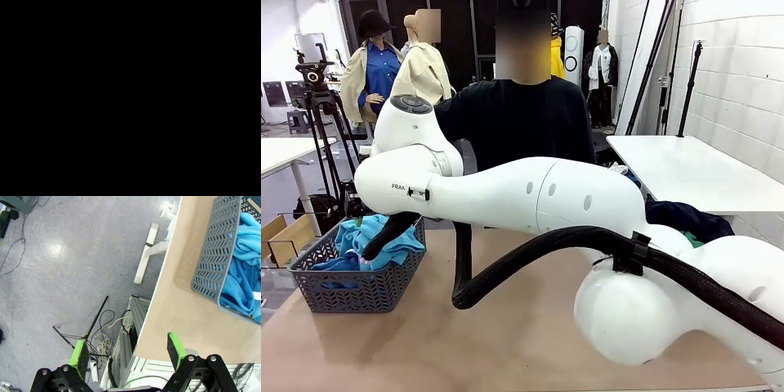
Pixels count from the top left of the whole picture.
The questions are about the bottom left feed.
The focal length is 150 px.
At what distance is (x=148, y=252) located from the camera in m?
1.080

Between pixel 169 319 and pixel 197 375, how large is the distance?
0.913 feet

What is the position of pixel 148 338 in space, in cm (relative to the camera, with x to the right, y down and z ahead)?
(4.8, 11.3, 36.9)

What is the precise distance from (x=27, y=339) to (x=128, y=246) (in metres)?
1.390

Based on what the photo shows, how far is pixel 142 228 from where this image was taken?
1.120m

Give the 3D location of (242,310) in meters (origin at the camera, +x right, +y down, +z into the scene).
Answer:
(0.221, 0.031, 0.229)

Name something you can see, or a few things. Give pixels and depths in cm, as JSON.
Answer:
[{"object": "basket", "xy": [212, 257], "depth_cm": 27.1}]

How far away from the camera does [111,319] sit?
1.274m

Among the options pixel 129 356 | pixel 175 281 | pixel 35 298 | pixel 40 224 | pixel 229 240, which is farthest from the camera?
pixel 35 298

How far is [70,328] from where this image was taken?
4.139ft

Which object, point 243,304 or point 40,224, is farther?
point 40,224

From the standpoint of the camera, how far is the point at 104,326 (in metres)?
1.282

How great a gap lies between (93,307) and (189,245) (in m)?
1.046

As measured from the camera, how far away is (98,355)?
4.177 feet

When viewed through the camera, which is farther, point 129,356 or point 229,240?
point 129,356

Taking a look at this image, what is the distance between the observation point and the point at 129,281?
121.2 centimetres

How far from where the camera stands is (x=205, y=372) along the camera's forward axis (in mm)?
85

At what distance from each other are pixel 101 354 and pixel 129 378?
867 mm
